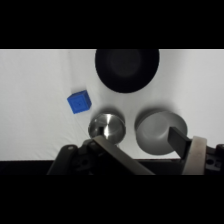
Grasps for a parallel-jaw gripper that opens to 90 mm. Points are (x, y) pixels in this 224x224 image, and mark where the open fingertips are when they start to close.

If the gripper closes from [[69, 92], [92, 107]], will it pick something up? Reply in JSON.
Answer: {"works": true}

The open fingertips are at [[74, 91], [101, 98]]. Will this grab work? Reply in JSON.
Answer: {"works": false, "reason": "slips"}

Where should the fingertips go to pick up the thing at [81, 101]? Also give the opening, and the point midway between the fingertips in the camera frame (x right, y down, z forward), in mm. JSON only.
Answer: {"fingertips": [[76, 89], [84, 112]], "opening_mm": 83, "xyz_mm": [-109, -42, 418]}

